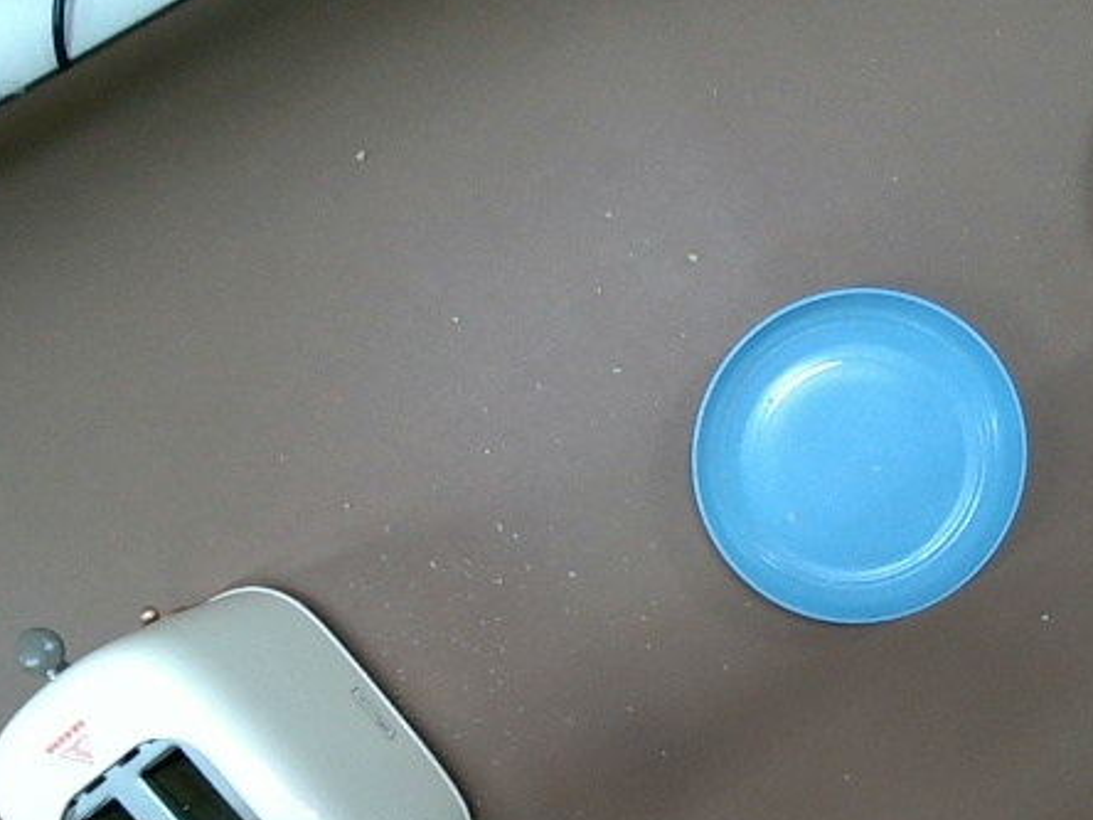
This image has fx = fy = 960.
Could you tell me whether the blue plate would fit into a gap 30 centimetres wide? True or false?
true

Find the depth of the blue plate. Answer in centimeters. Just the number.
57.8

Can you measure the toaster at pixel <227, 730> to the blue plate at pixel <860, 439>? Answer in centimeters. Just the number.
38.2

